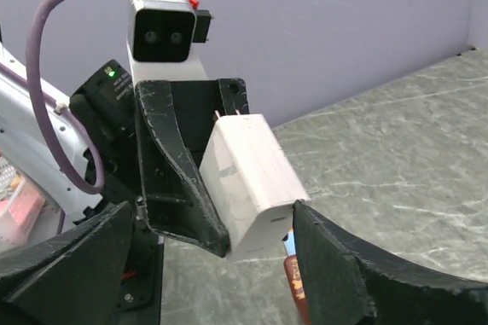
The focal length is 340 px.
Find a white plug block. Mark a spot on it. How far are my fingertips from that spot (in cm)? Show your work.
Where the fingertips would meet: at (210, 210), depth ≈ 14.9 cm
White plug block: at (254, 187), depth ≈ 14.7 cm
Ahead = object depth - fingertip depth = 14.7 - 14.9 = -0.2 cm
Right of the fingertips ≈ 1.9 cm
Down from the fingertips ≈ -1.0 cm
Straight-line distance = √(ahead² + right² + down²) = √((-0.2)² + 1.9² + (-1.0)²) = 2.2 cm
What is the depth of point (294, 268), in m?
0.351
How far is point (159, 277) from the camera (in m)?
0.537
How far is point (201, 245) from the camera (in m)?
0.186
